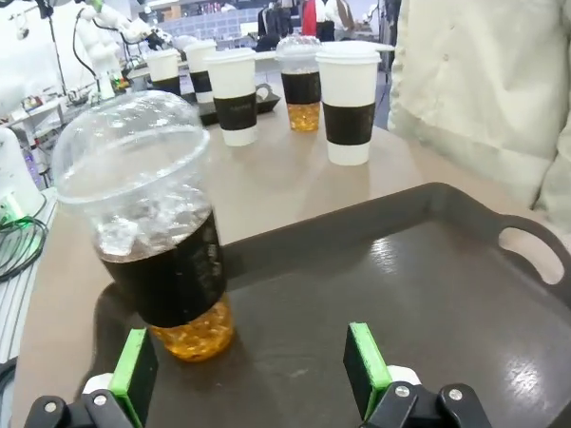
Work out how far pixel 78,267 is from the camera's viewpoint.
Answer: 344 millimetres.
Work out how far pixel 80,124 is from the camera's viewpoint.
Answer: 153 millimetres.
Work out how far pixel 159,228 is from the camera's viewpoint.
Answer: 162 millimetres.
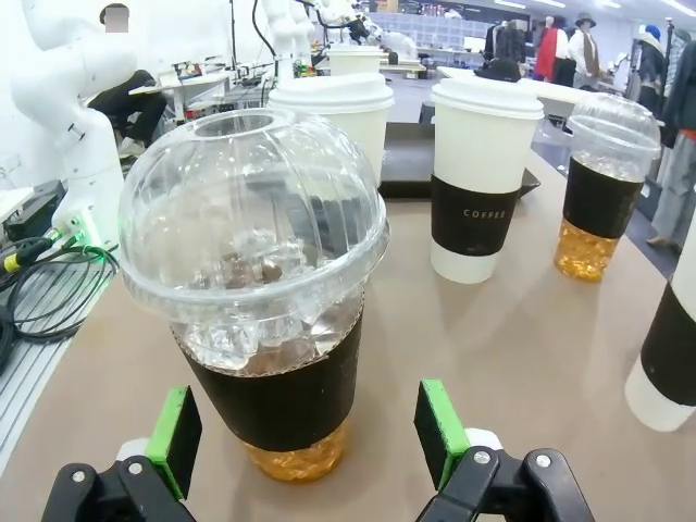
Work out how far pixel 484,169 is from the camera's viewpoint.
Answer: 270 millimetres.
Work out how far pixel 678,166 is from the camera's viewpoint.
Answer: 1918 millimetres.
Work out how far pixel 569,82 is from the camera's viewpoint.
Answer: 4154 millimetres.
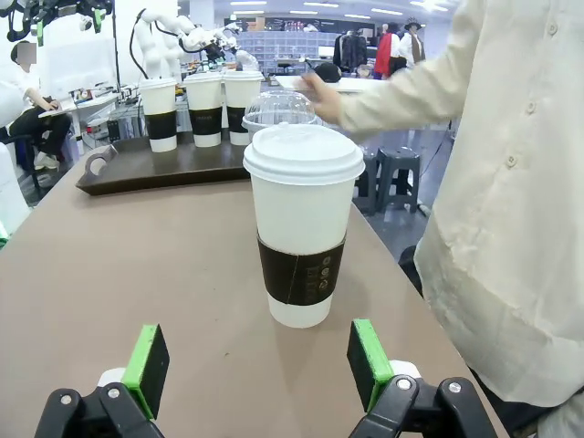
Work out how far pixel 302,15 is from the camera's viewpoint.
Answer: 5254 millimetres.
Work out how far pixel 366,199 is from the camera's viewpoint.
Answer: 2295 millimetres.
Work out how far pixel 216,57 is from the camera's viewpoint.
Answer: 2273 millimetres.
